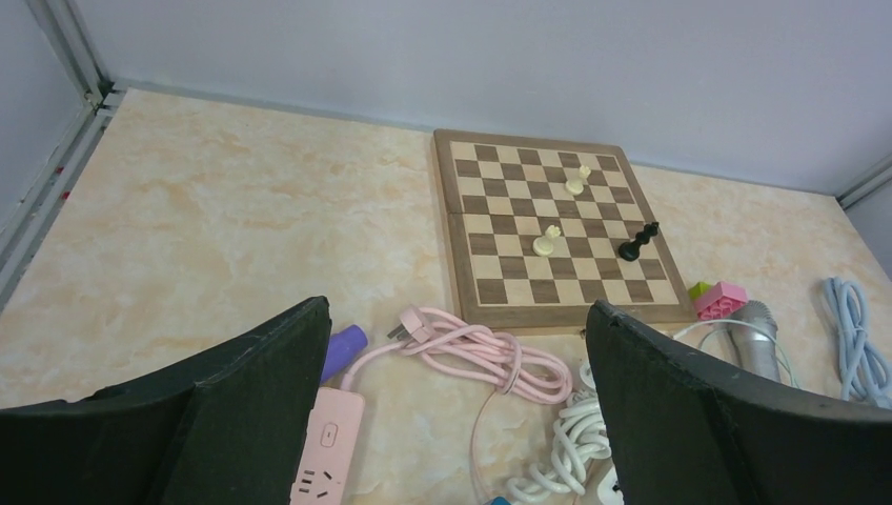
- Judging by the photo, are the gripper fingertips left of the pink plug seen at (416, 325) or right of it?
- right
- Is it at most 4.8in in a straight line from the gripper's fingertips to the pink strip seen at (328, 463)?
- no
- After a forward step of 3in, would the gripper's fingertips sit short of the pink plug seen at (416, 325)?
- yes
